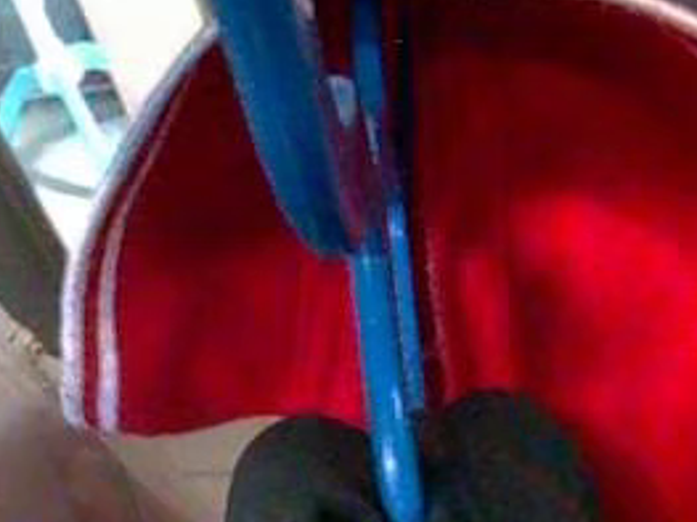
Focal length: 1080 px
Question: From where the camera stands, is the spot at pixel column 510, row 406 or the spot at pixel column 465, row 380 closer?
Answer: the spot at pixel column 510, row 406

Question: At what distance from the camera does the spot at pixel column 658, row 316 appear?
Answer: 4.7 inches

Question: The spot at pixel column 634, row 184 and the spot at pixel column 306, row 189: which is further from the camera?
Answer: the spot at pixel column 634, row 184

Question: Tell me how far it is between the spot at pixel column 510, row 406 and the spot at pixel column 306, row 189.
Answer: 1.0 inches

Question: Checking: how far is the spot at pixel column 658, row 316 from the spot at pixel column 512, row 226?
Answer: 0.8 inches

Question: Looking at this photo, what's the depth of the spot at pixel column 518, row 282?
Answer: 5.1 inches

Question: How far back from the lens is the spot at pixel column 512, row 226?
Answer: 5.1 inches

